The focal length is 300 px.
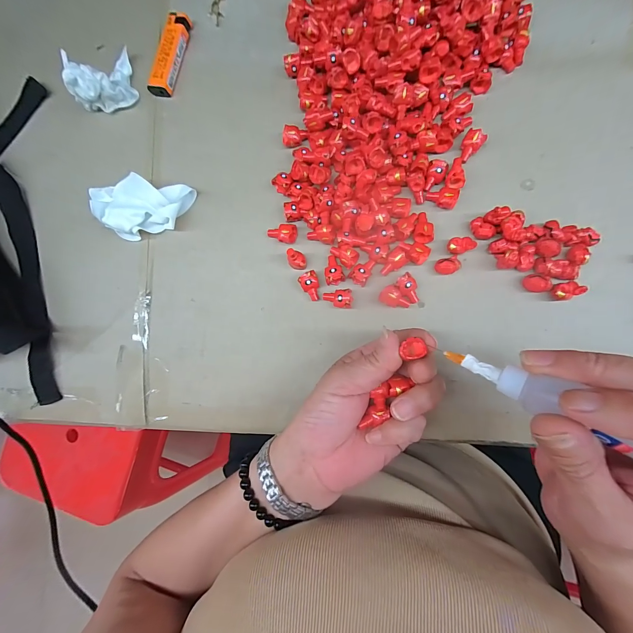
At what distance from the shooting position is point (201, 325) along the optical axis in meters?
0.286

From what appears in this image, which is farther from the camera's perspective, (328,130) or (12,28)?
(12,28)

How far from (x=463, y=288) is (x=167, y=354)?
277mm

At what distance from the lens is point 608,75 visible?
26.0 cm

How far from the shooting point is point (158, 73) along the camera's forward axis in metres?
0.299

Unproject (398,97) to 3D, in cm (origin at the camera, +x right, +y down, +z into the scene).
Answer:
(6.8, -18.1, 25.2)

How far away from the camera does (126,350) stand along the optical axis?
29.2 cm

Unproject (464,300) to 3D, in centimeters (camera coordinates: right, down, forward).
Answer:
(12.8, -1.4, 26.4)

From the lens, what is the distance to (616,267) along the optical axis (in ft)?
0.798

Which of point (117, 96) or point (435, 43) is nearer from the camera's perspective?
point (435, 43)

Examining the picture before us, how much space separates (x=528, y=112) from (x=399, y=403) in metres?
0.278

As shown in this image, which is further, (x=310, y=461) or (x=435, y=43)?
(x=435, y=43)

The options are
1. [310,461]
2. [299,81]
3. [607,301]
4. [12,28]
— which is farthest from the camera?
[12,28]

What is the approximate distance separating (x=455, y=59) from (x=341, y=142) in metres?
0.121

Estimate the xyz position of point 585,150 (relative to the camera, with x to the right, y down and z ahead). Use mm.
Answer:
(223, -138, 253)

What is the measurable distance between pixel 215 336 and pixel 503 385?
8.98 inches

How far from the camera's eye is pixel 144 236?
297 millimetres

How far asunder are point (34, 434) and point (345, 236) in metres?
0.665

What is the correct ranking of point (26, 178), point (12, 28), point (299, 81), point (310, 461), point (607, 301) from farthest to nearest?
point (12, 28)
point (26, 178)
point (299, 81)
point (607, 301)
point (310, 461)

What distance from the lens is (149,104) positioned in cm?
31.6

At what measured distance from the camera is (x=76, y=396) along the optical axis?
0.988 feet

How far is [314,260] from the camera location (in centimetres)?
28.2

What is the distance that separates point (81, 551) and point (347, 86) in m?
0.818
